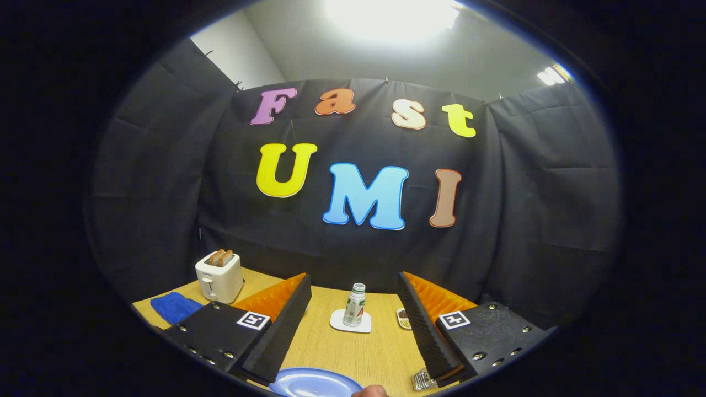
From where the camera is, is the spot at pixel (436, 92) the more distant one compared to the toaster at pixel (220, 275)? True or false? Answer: True
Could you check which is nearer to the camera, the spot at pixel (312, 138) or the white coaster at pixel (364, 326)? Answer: It's the white coaster at pixel (364, 326).
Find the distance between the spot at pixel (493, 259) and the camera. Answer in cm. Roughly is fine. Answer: I'd estimate 81 cm.
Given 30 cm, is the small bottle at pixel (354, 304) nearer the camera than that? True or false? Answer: False
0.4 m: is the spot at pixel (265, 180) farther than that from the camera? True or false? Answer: True
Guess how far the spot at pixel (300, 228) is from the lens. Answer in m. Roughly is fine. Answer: It's roughly 0.89 m from the lens.
